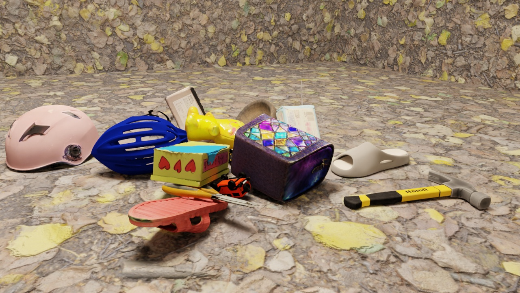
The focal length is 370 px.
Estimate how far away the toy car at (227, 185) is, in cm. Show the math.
Edge pixels: (209, 185), (250, 181)
Actual span parallel to the image plane ≈ 9.4 cm
Apparent span = √((250 − 209)² + (185 − 181)²) = 41 px
Distance = focal length × actual span ÷ apparent span = 370 × 9.4 ÷ 41 = 84.8 cm
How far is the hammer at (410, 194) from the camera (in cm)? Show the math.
Edge pixels: (344, 197), (490, 198)
Actual span parallel to the image plane ≈ 34.5 cm
Apparent span = √((490 − 344)² + (198 − 197)²) = 146 px
Distance = focal length × actual span ÷ apparent span = 370 × 34.5 ÷ 146 = 87.4 cm
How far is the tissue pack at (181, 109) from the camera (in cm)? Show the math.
Edge pixels: (168, 95), (184, 129)
Actual span parallel to the image plane ≈ 11.3 cm
Apparent span = √((184 − 168)² + (129 − 95)²) = 38 px
Distance = focal length × actual span ÷ apparent span = 370 × 11.3 ÷ 38 = 110.0 cm
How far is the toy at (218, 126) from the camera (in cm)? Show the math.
Edge pixels: (185, 121), (234, 137)
Actual span parallel to the image plane ≈ 14.8 cm
Apparent span = √((234 − 185)² + (137 − 121)²) = 52 px
Distance = focal length × actual span ÷ apparent span = 370 × 14.8 ÷ 52 = 105.3 cm
